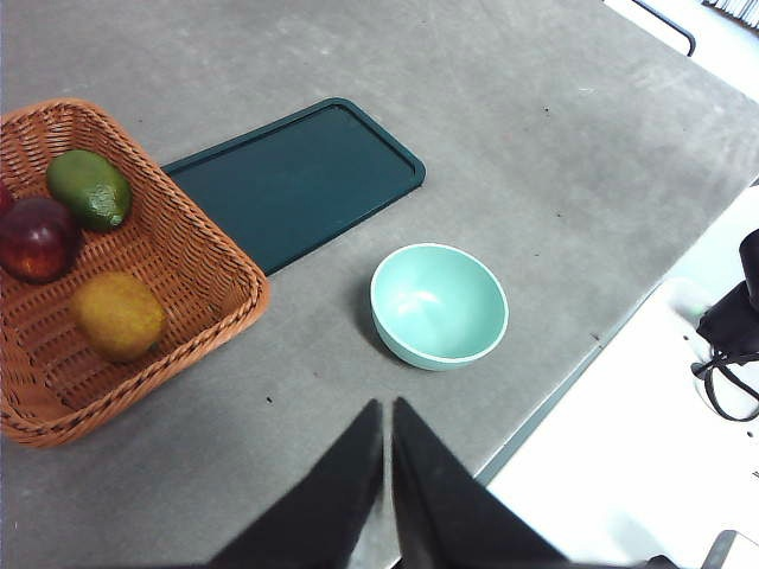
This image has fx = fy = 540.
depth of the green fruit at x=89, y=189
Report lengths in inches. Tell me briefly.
Looks like 17.4 in.
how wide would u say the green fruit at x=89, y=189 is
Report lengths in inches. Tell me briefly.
That'd be about 2.0 in.
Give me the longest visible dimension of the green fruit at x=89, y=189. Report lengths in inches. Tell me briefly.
3.0 in.
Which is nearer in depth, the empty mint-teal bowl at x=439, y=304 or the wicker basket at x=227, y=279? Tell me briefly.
The closer one is the wicker basket.
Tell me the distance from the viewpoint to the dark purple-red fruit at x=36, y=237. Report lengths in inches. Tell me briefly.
Depth: 15.9 in.
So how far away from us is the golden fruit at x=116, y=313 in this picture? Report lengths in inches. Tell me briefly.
Around 15.4 in.
